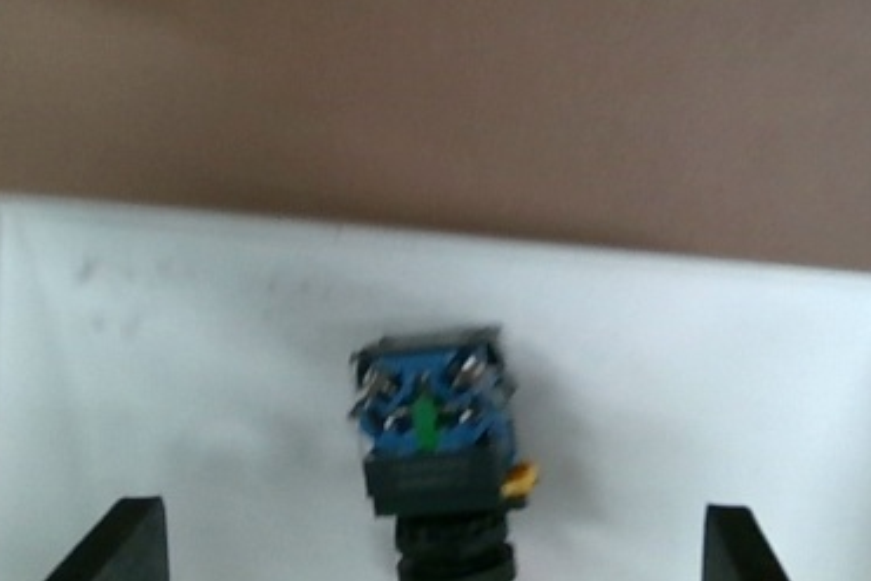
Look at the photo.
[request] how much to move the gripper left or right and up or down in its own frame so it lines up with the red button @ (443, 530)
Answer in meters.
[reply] It's 0.004 m left and 0.040 m down.
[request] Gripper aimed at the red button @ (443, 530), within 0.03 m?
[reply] No
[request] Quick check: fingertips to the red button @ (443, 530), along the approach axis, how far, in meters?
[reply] 0.074 m in the pointing direction.
